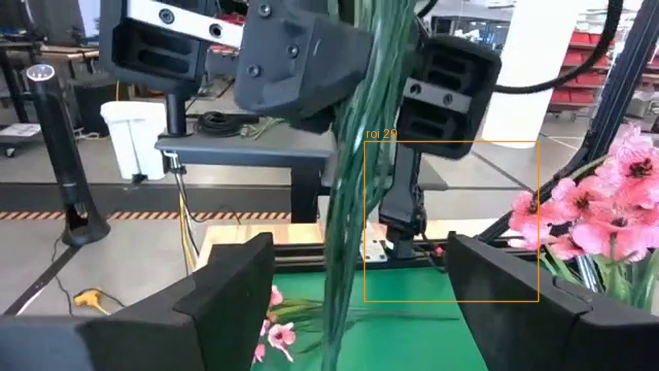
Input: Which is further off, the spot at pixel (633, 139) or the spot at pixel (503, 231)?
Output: spot at pixel (503, 231)
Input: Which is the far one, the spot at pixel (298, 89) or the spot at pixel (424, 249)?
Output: spot at pixel (424, 249)
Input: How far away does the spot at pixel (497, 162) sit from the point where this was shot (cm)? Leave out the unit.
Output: 373.8
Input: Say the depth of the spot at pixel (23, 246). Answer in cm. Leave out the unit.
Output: 189.5
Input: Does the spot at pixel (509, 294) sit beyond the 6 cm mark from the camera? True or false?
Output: True.
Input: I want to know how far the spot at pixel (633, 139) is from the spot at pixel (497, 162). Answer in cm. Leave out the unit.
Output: 394.4
